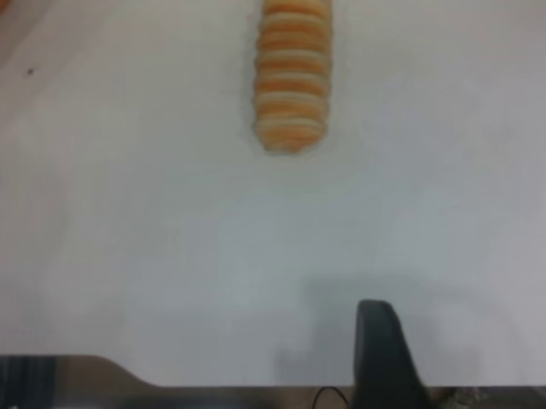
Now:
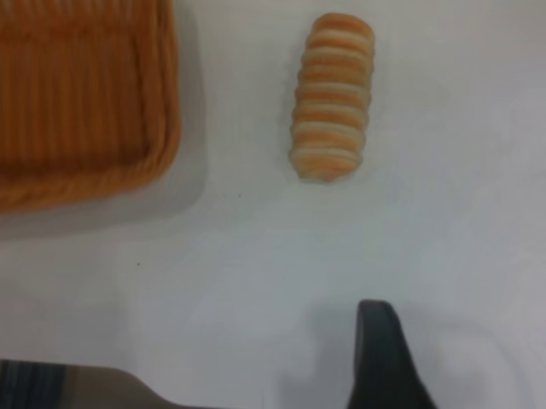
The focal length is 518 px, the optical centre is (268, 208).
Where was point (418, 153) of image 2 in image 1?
[383, 117]
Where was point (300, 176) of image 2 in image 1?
[266, 148]
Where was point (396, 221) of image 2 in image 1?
[365, 187]
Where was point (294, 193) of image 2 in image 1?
[261, 167]
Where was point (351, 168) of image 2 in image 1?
[317, 137]
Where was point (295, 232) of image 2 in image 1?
[265, 206]
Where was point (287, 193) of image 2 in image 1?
[254, 167]
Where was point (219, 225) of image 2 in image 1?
[187, 204]
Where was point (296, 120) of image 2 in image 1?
[257, 91]
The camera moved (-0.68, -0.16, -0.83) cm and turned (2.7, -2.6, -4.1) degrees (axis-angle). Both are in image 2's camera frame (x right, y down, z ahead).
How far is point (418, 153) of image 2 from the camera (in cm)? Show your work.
Match in image 1: (383, 117)
Lens distortion: small
Corrected for the turn = (383, 117) rotated by (-2.7, 2.6, 4.1) degrees = (412, 150)
Parallax in x = 412 − 418 = -6 px, too small to triangulate
Depth by eye ≈ 45.5 cm
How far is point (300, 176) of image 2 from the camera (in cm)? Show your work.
Match in image 1: (266, 148)
Lens distortion: small
Corrected for the turn = (266, 148) rotated by (-2.7, 2.6, 4.1) degrees = (293, 173)
Parallax in x = 293 − 300 = -7 px, too small to triangulate
Depth by eye ≈ 44.1 cm
